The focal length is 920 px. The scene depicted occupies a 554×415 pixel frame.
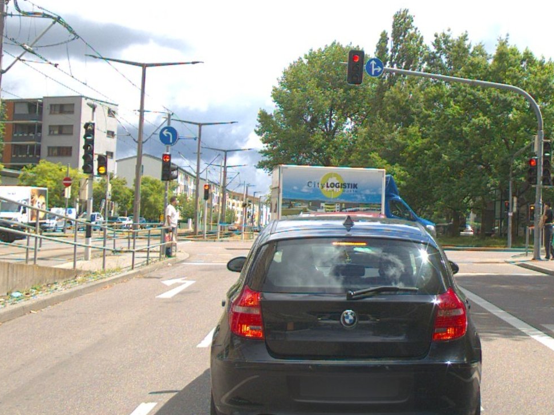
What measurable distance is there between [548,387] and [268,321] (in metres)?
3.52

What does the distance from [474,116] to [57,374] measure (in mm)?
53786

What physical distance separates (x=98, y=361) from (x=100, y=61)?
46213 millimetres

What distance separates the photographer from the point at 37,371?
861 centimetres

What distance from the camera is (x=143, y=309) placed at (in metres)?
13.9

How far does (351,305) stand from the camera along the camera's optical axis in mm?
5282

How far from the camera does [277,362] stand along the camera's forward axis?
17.5ft

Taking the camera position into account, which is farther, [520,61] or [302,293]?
[520,61]

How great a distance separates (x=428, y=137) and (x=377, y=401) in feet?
208

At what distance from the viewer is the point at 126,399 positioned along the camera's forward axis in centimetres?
735

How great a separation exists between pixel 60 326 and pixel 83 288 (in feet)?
13.1

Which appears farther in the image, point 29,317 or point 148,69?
point 148,69

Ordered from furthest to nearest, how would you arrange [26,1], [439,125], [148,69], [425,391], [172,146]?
[439,125], [148,69], [172,146], [26,1], [425,391]

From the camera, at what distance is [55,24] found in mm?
29394

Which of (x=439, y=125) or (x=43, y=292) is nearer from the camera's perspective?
(x=43, y=292)

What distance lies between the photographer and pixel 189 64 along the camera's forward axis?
53621 mm

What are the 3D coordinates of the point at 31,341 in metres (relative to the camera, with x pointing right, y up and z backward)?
(-2.71, -1.42, -10.54)

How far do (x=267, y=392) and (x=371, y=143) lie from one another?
68.5 m

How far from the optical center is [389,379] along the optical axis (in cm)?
516

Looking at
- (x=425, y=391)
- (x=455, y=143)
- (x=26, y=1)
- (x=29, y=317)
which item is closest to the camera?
(x=425, y=391)

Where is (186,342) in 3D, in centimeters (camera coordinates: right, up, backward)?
(-101, -145, -1045)

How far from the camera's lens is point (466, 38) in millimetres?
70267

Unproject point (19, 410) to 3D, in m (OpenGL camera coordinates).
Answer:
(-1.90, -1.43, -7.04)
